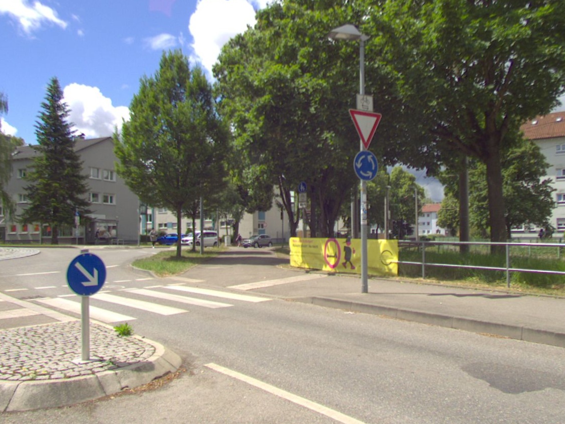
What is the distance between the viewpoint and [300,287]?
37.3 feet

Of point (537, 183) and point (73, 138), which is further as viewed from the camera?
point (73, 138)

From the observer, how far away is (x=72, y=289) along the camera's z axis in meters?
12.5

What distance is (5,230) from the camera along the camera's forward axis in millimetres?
58524

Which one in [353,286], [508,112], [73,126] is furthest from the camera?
[73,126]

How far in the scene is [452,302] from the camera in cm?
840

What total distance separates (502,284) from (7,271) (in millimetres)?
16308

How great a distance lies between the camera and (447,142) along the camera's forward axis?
16.7 meters

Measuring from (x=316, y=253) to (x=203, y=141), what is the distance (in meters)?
10.5

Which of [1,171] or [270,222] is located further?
[270,222]

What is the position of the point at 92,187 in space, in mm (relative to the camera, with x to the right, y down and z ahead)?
(-21811, -2709, 57734)

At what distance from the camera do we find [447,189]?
51652 millimetres

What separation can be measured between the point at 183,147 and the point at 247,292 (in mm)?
14591

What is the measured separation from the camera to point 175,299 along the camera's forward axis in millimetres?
10305

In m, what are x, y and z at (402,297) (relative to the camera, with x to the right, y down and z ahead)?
(2.14, 1.48, 8.95)

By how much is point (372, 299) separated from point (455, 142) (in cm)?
1024

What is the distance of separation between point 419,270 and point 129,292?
7.10 meters

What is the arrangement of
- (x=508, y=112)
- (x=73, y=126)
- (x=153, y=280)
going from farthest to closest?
(x=73, y=126) → (x=508, y=112) → (x=153, y=280)

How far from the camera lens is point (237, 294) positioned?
10934 mm

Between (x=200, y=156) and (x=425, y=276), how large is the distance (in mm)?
11424

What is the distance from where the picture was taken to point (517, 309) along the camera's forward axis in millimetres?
7650

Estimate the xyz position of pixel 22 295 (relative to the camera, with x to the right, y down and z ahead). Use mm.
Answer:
(-5951, 1870, 11501)
